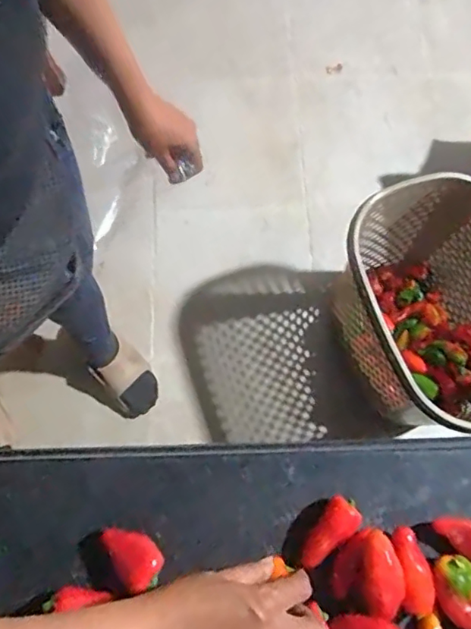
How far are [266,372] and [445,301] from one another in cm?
44.4

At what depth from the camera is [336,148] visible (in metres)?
1.438

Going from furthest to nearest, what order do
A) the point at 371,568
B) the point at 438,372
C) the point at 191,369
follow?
1. the point at 191,369
2. the point at 438,372
3. the point at 371,568

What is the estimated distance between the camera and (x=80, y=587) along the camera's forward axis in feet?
1.597

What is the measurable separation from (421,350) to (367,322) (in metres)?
0.144

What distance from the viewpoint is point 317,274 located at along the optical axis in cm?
132.4

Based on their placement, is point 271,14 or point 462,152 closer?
point 462,152

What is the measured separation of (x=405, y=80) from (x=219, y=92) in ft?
1.733

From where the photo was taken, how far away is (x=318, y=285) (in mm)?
1309

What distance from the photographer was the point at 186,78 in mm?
1513

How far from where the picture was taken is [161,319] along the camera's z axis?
51.08 inches

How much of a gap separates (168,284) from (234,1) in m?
0.917

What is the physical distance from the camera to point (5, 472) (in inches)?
20.53

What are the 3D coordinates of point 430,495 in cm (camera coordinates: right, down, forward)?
(18.9, 17.4, 52.3)

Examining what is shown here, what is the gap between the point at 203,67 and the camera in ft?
4.974

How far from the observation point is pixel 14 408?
1.256 metres

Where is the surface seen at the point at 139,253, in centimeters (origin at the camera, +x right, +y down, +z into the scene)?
(-23.6, -15.3, 132.4)

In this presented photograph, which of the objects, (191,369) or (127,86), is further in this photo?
(191,369)

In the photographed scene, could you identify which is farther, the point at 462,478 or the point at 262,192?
the point at 262,192

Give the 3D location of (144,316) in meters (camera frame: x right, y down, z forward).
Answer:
(-0.218, 0.003, 1.287)

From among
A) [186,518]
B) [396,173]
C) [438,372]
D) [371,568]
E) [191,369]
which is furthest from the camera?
[396,173]

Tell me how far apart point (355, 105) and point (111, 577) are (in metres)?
1.352

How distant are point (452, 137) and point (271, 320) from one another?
2.261 ft
